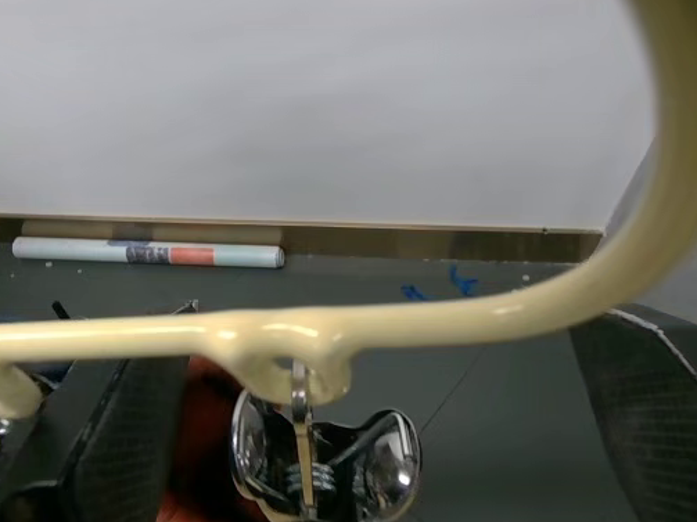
What's the depth to the point at <72, 392>?
A) 0.067 m
B) 0.039 m
A) 0.067 m

From where this photo was taken, how far away is the point at <60, 403>?
A) 0.066 m
B) 0.042 m
A) 0.066 m

Quick one: depth of the point at <421, 315>?
A) 0.064 m
B) 0.038 m
A) 0.064 m

